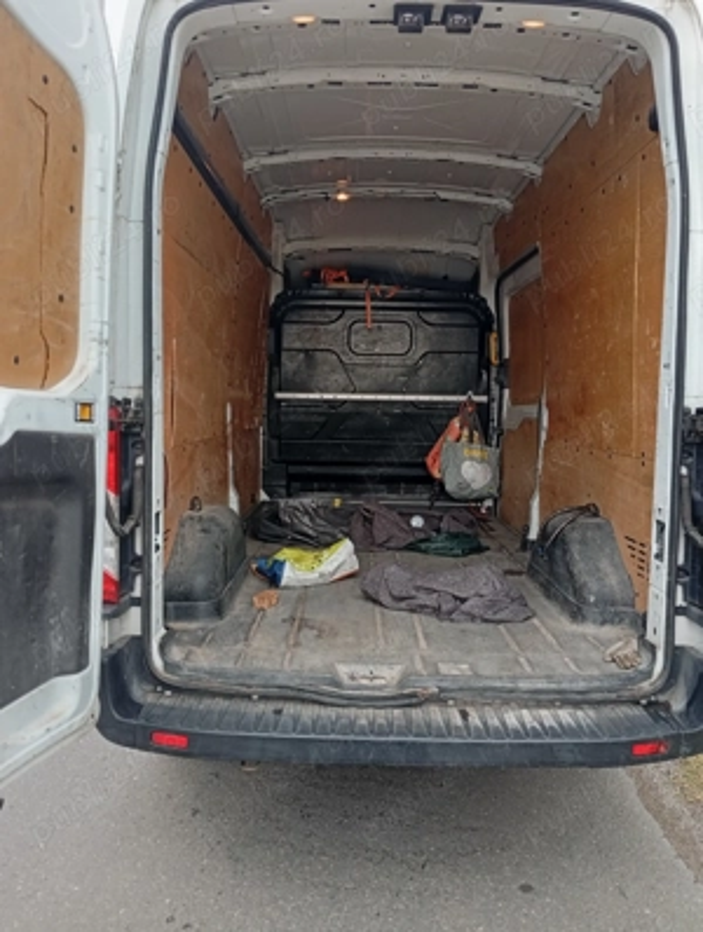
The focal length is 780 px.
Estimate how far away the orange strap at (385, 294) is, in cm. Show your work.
Edge pixels: (397, 285), (366, 326)
Real size ≈ 37.0 cm
Size in pixels = √((397 - 366)² + (326 - 285)²) = 51 px
Distance = focal length × real size / size in pixels = 780 × 37.0 / 51 = 565.9 cm
